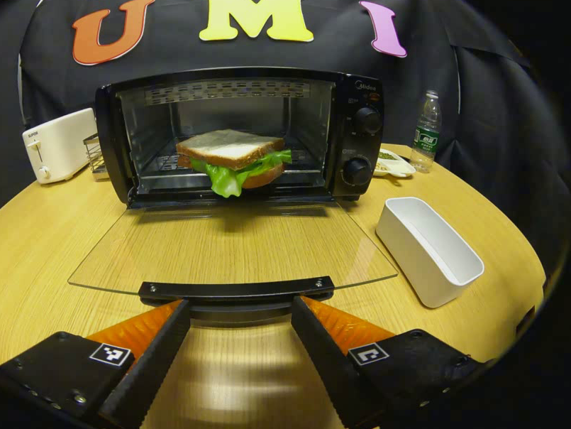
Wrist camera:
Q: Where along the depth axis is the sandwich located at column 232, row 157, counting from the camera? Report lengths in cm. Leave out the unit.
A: 21.8
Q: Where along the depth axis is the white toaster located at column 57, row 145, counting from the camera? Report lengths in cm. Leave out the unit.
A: 24.8
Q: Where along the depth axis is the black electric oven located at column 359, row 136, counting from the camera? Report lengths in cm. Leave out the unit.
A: 23.8
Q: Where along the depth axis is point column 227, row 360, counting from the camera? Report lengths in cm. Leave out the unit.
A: 12.5
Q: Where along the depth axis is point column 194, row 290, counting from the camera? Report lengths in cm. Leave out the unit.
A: 14.3
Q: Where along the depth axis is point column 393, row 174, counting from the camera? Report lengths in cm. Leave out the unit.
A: 37.7
